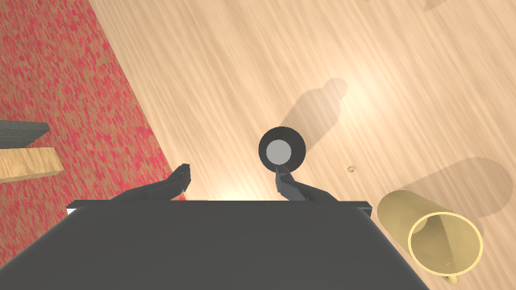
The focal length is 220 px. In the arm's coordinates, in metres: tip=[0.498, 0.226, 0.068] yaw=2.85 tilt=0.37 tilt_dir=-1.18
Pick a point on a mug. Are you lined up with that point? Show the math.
Mug: at (433, 235)
Where the gripper would land: (266, 155)
Error right in the image ≈ 0.246 m
Error up in the image ≈ -0.119 m
Image right, in the arm's axes = (cos(yaw), sin(yaw)) = (cos(2.85), sin(2.85)) = (-0.958, 0.287)
Image up, in the arm's axes = (-sin(yaw), cos(yaw)) = (-0.287, -0.958)
Move = error right × image right + error up × image up = 0.246 × (-0.958, 0.287) + (-0.119) × (-0.287, -0.958) = (-0.202, 0.185) m
Goal = tip + move = (0.498, 0.226) + (-0.202, 0.185) = (0.296, 0.411) m
Length of the move = √((-0.202)² + 0.185²) = 0.274 m
Lined up (within 0.02 m)? 0.274 ≥ 0.02, so no
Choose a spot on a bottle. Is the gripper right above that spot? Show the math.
Bottle: at (282, 148)
Where the gripper would land: (266, 155)
Error right in the image ≈ 0.023 m
Error up in the image ≈ 0.012 m
Image right, in the arm's axes = (cos(yaw), sin(yaw)) = (cos(2.85), sin(2.85)) = (-0.958, 0.287)
Image up, in the arm's axes = (-sin(yaw), cos(yaw)) = (-0.287, -0.958)
Move = error right × image right + error up × image up = 0.023 × (-0.958, 0.287) + 0.012 × (-0.287, -0.958) = (-0.025, -0.005) m
Goal = tip + move = (0.498, 0.226) + (-0.025, -0.005) = (0.473, 0.221) m
Length of the move = √((-0.025)² + (-0.005)²) = 0.025 m
Lined up (within 0.02 m)? 0.025 ≥ 0.02, so no
